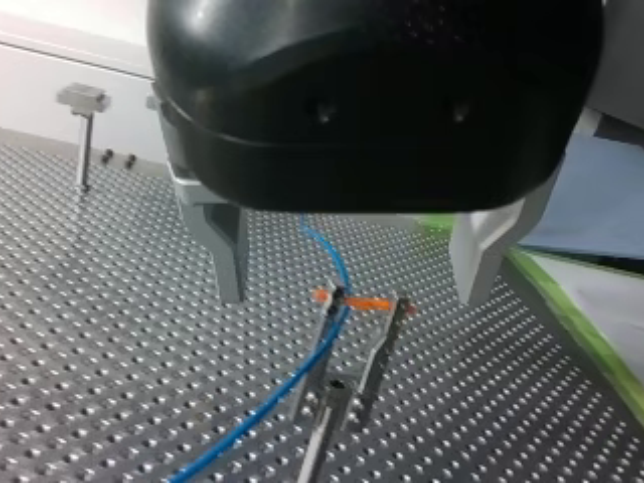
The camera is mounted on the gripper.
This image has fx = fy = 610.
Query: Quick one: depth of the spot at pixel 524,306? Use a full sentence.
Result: In camera coordinates, the spot at pixel 524,306 has a depth of 70.9 centimeters.
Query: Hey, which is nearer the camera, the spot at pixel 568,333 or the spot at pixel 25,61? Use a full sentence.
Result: Depth-wise, of the spot at pixel 568,333 and the spot at pixel 25,61, the nearer is the spot at pixel 568,333.
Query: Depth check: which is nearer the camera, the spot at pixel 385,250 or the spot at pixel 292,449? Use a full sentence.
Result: Checking the spot at pixel 385,250 against the spot at pixel 292,449, the one with less depth is the spot at pixel 292,449.
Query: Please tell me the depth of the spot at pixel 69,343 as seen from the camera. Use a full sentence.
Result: The camera is separated from the spot at pixel 69,343 by 42.2 centimeters.
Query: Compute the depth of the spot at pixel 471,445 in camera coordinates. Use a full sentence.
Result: Seen from the camera, the spot at pixel 471,445 lies at a depth of 43.7 centimeters.
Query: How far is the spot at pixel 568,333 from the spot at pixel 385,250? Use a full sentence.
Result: A string stretched from the spot at pixel 568,333 to the spot at pixel 385,250 would measure 22.6 centimeters.
